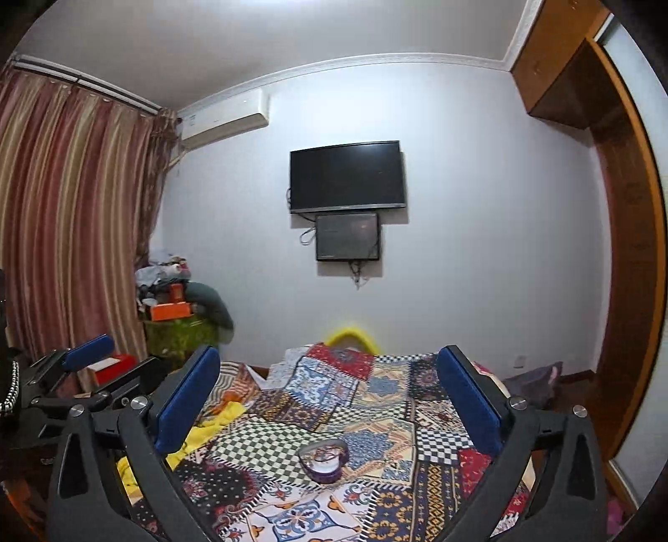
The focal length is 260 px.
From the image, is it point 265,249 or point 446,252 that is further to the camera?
point 265,249

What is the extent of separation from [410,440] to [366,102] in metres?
1.913

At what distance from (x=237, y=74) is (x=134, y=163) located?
1.145 meters

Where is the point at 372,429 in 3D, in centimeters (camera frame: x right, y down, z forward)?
(9.2, 37.0, 51.7)

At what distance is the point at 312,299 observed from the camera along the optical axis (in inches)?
67.35

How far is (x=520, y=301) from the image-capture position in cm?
138.0

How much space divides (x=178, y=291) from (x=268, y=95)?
165.1 centimetres

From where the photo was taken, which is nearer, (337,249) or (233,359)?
(337,249)

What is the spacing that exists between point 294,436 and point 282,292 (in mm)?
1295

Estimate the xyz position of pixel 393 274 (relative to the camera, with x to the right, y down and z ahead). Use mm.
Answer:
(373, 21, 1578)

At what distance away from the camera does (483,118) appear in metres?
1.357

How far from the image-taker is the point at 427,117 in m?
1.457

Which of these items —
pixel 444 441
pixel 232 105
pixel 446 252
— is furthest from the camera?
pixel 232 105

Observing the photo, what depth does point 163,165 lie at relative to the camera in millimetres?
1873

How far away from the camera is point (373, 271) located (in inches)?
63.29

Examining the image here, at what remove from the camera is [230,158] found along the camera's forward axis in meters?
1.819

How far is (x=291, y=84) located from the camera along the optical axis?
5.459 feet

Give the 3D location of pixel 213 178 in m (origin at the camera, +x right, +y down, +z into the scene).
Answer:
(-0.985, -0.764, 1.863)

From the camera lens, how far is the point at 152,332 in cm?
149.4

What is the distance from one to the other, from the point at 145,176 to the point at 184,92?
33.05 inches

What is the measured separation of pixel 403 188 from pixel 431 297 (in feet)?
2.261

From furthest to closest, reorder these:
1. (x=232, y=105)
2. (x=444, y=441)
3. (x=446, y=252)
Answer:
(x=232, y=105)
(x=446, y=252)
(x=444, y=441)

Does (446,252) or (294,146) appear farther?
(294,146)
